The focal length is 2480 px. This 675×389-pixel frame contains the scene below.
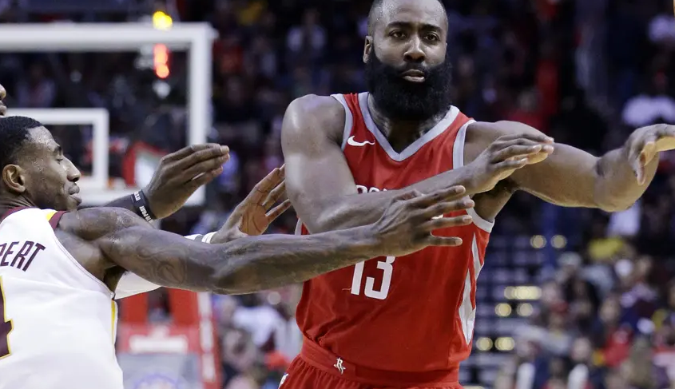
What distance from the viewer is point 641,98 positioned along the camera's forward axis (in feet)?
110

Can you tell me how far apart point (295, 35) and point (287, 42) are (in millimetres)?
153

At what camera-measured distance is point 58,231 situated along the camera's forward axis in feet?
24.8

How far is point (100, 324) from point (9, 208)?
805 millimetres

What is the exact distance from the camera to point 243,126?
33.6m

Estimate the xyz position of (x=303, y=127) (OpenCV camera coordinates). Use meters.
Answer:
(-0.13, -0.26, 9.58)

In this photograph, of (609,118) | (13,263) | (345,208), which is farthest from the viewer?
(609,118)

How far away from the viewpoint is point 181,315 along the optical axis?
22.4 m

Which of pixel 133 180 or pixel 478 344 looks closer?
pixel 133 180

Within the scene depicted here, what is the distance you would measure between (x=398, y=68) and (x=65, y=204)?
186cm

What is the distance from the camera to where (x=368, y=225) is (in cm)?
745

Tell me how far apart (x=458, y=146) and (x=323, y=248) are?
7.42ft

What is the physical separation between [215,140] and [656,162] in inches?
871

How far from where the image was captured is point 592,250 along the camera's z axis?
29845 mm

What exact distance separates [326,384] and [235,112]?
24784 millimetres

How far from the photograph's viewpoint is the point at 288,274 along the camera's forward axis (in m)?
7.37

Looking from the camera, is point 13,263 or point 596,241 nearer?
point 13,263

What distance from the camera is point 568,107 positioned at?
34468 millimetres

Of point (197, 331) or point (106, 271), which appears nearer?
point (106, 271)

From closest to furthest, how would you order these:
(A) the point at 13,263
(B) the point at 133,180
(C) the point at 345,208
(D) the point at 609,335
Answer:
(A) the point at 13,263 < (C) the point at 345,208 < (B) the point at 133,180 < (D) the point at 609,335

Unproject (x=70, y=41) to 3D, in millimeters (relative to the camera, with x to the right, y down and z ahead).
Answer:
(-2196, -1256, 20402)

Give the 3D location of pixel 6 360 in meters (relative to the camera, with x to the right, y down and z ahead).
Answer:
(-0.95, 0.48, 7.11)

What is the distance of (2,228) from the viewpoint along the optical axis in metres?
7.58
